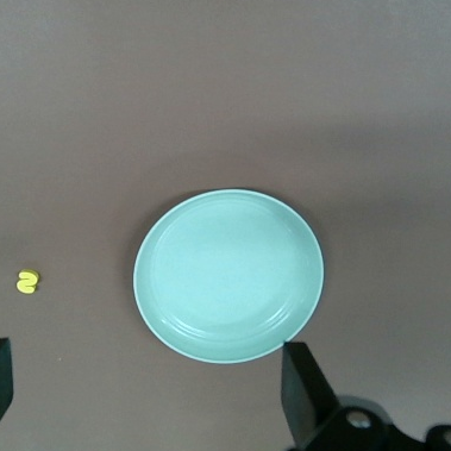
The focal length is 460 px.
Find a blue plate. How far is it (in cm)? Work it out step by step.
Pixel: (230, 268)
Opposite edges: (135, 276), (323, 276)
Span in pixels = 323 - 135 = 188 px
True span ≈ 19.6 cm
Distance = focal length · true span / span in pixels = 460 · 19.6 / 188 = 48.0 cm
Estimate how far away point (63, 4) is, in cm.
42.8
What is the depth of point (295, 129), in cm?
46.5
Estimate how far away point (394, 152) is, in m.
0.475
